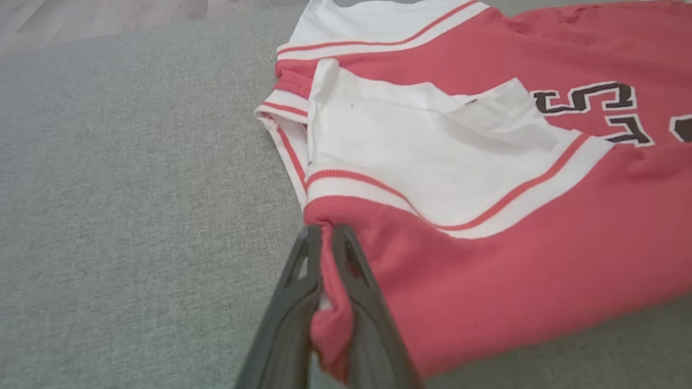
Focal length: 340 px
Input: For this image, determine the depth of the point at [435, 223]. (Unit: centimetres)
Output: 14.5 centimeters
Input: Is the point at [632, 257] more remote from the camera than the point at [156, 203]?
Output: no
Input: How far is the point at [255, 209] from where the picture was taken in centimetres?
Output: 15.6 centimeters
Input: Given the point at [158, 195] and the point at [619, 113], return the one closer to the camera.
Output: the point at [158, 195]
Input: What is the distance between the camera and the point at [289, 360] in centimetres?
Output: 6.2 centimeters
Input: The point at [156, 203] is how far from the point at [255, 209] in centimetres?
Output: 5.0 centimeters
